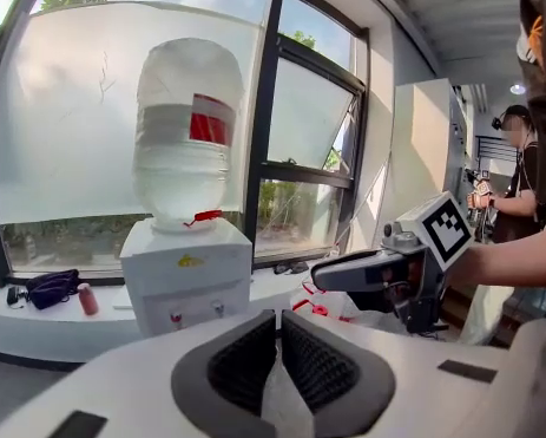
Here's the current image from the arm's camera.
### Quick one: depth of the spot at [224, 242]?
41.4 centimeters

### Measure the spot at [313, 78] to the spot at [295, 181], straight line.
79.5 centimeters

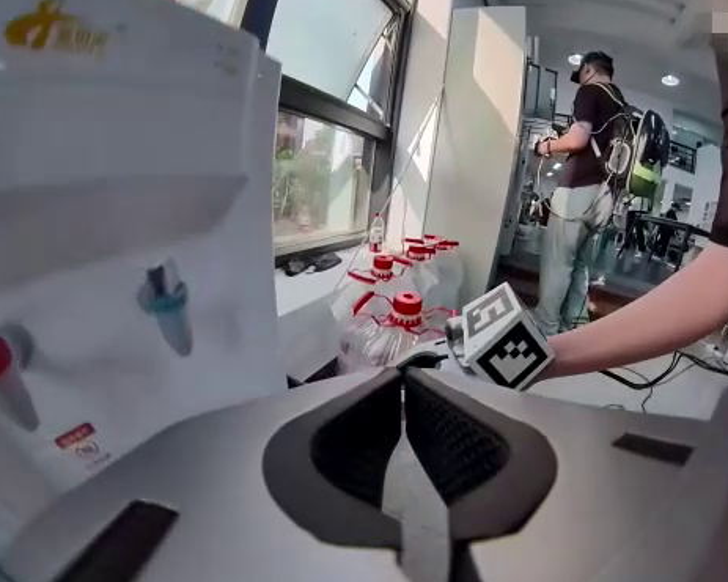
### Quick one: depth of the spot at [486, 120]?
89.0 centimeters

### Measure the spot at [492, 167] to the spot at [508, 296], straight line.
108.6 centimeters

